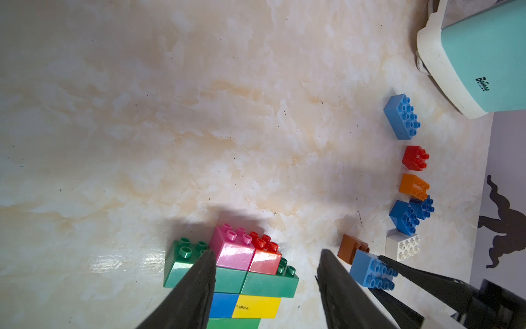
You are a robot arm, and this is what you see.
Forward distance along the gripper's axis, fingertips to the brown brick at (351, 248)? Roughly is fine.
11 cm.
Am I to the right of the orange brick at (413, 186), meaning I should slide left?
No.
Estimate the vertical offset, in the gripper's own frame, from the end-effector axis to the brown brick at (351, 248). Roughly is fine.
Down: 13 cm.
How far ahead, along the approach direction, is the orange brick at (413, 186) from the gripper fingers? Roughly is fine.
19 cm.
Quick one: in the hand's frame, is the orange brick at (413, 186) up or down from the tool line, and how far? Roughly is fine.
Down: 9 cm.
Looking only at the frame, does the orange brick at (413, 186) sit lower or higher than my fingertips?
Higher.
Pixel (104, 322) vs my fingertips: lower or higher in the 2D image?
Lower.
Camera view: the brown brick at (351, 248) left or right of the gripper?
Right.
